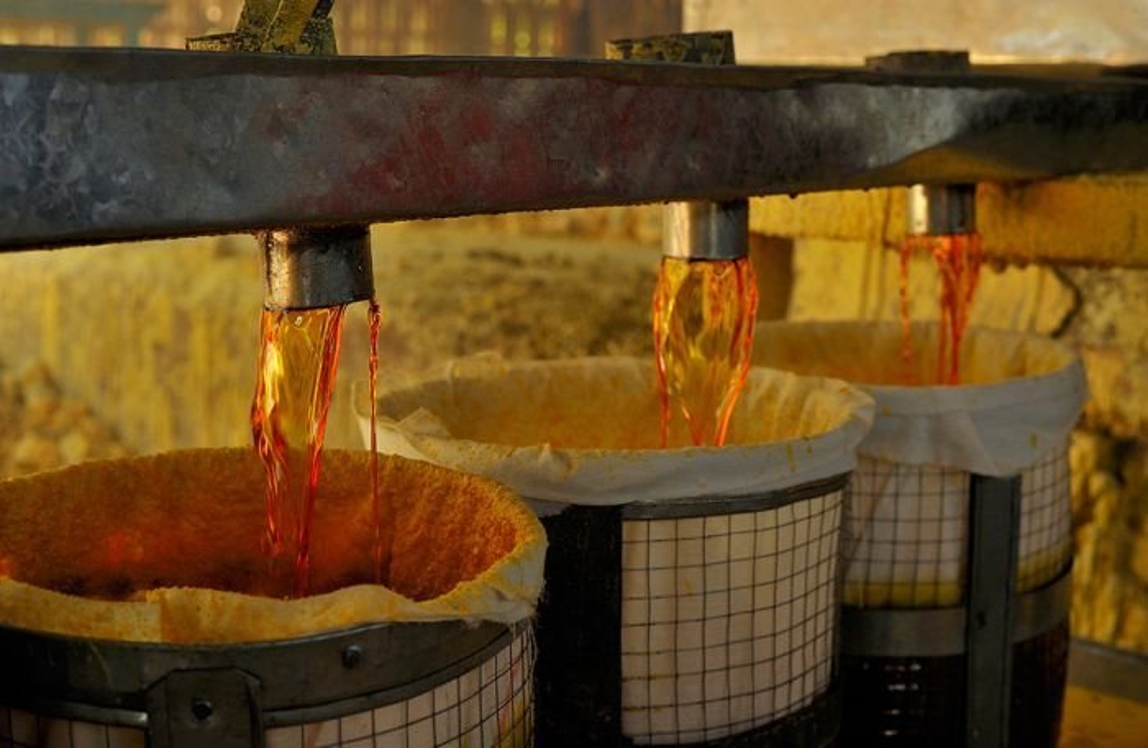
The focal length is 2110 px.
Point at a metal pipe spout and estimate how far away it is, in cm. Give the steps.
Location: (317, 266)
Edge pixels: (264, 269), (369, 263)
Apparent span = √((369 - 264)² + (269 - 263)²) = 105 px
Physical span ≈ 7.5 cm
Distance = focal length × physical span / apparent span = 2110 × 7.5 / 105 = 150.7 cm
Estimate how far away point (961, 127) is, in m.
1.902
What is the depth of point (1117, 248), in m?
2.246
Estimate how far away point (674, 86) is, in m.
1.590
